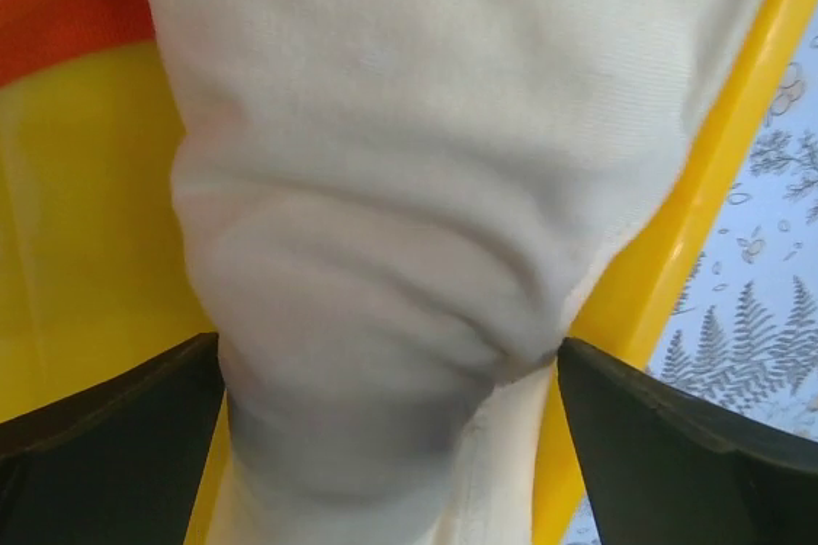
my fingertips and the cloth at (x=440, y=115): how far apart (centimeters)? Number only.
7.3

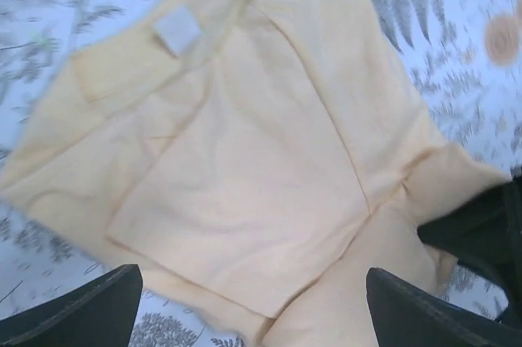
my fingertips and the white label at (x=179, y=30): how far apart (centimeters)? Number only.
20.5

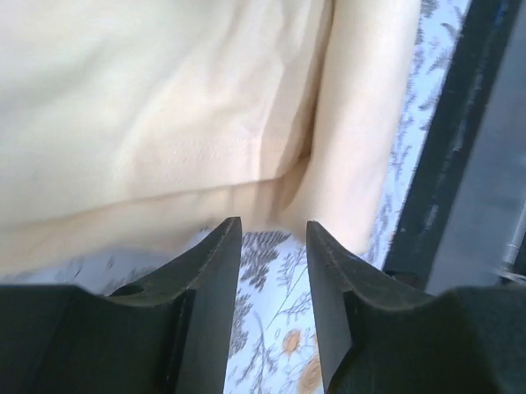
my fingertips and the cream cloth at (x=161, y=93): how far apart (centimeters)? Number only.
7.2

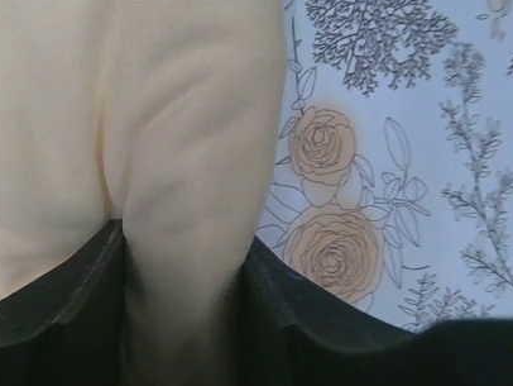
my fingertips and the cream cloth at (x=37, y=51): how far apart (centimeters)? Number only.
6.6

